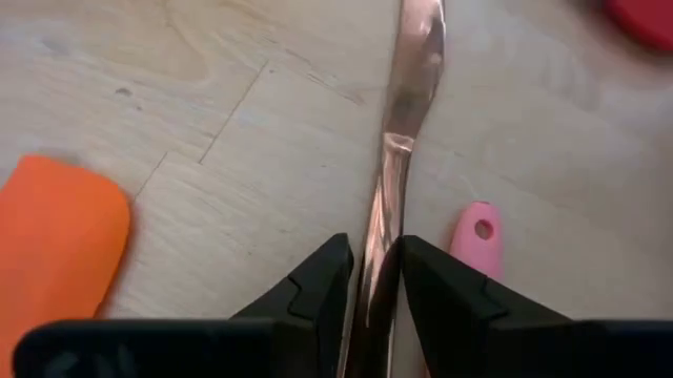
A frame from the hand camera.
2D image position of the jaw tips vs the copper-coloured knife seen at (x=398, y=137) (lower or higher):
lower
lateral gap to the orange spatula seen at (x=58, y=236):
left by 8 cm
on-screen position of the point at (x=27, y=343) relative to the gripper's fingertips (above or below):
below
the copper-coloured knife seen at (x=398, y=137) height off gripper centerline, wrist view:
up by 3 cm
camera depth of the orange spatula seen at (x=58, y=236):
9 cm
